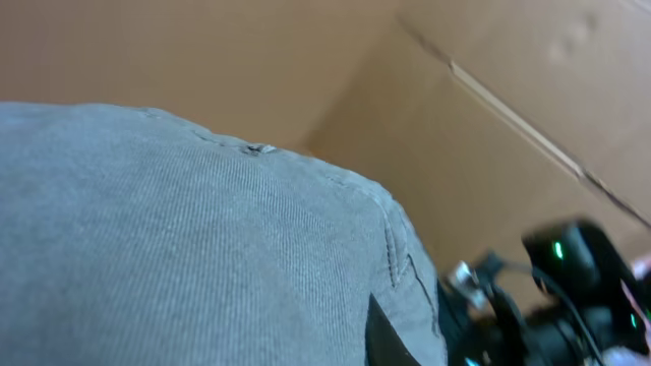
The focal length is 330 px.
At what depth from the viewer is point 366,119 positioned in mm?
778

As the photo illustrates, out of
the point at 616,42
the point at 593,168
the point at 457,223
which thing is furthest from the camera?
the point at 457,223

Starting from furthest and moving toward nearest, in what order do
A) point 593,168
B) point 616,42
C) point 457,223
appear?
1. point 457,223
2. point 593,168
3. point 616,42

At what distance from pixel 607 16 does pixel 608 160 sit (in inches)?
10.28

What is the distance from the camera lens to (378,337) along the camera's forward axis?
0.064 meters

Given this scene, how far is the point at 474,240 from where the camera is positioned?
0.778 metres

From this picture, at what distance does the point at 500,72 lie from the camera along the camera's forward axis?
66.1 cm

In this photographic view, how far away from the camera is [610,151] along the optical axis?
0.632m

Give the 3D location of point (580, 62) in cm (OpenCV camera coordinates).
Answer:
(47.2, -22.8, 61.0)

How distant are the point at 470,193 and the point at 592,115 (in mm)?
269

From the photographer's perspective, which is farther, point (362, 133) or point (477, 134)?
point (362, 133)

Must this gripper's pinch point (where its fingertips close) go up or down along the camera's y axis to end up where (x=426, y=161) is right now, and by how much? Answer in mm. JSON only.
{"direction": "up", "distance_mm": 87}

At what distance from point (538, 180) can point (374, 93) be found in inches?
15.66

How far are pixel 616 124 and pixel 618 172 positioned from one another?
0.308ft

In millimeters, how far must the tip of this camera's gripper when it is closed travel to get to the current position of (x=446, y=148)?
708

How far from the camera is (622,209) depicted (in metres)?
0.654

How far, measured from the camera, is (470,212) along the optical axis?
2.503ft

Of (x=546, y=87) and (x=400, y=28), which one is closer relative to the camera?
(x=546, y=87)

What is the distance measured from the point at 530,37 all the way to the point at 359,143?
40.1 cm

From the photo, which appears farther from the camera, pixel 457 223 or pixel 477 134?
pixel 457 223

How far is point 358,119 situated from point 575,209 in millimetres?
501

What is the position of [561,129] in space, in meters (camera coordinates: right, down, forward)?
(0.467, -0.109, 0.650)

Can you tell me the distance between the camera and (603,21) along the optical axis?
582 mm

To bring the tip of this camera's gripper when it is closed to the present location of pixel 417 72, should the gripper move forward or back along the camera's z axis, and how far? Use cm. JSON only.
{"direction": "forward", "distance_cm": 62.2}

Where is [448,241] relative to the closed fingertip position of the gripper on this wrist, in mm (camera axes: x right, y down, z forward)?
(296, 106, 709)

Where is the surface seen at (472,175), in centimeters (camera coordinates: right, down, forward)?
(32.5, -2.0, 73.7)

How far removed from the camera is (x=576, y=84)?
0.622m
